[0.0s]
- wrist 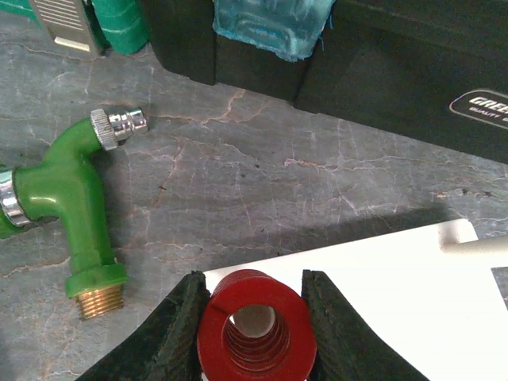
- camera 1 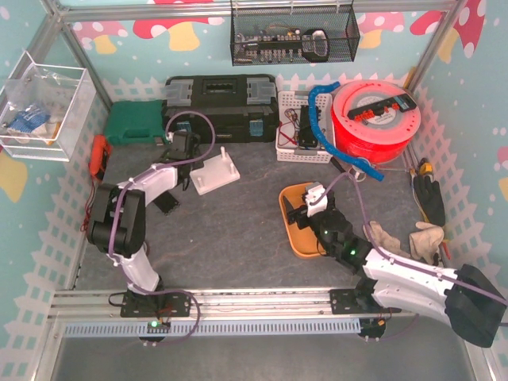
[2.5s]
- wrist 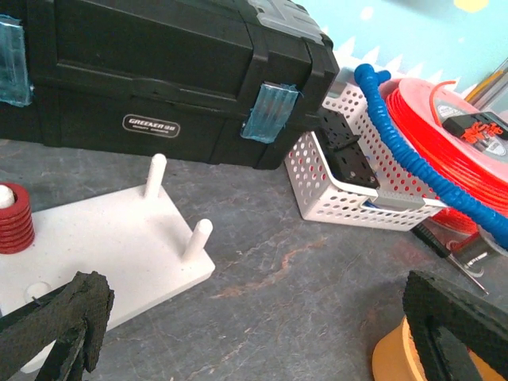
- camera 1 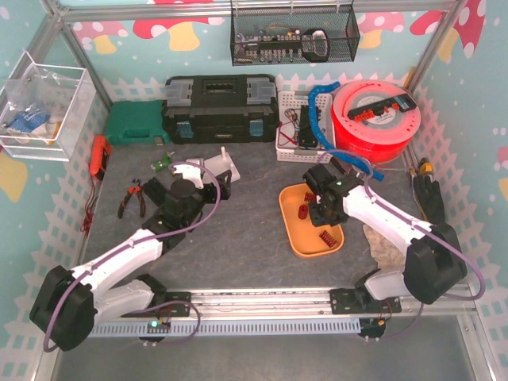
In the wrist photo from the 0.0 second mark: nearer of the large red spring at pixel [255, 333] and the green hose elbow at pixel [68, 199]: the large red spring
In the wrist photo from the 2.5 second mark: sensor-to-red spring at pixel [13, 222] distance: 22 cm
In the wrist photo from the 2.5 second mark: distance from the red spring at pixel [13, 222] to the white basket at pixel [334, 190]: 30 cm
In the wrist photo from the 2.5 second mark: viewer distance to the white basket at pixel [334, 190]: 36 cm
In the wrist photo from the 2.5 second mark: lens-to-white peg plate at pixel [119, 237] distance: 28 cm
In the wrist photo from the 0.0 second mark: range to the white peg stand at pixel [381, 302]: 16 cm
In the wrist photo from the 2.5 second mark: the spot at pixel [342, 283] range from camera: 36 cm
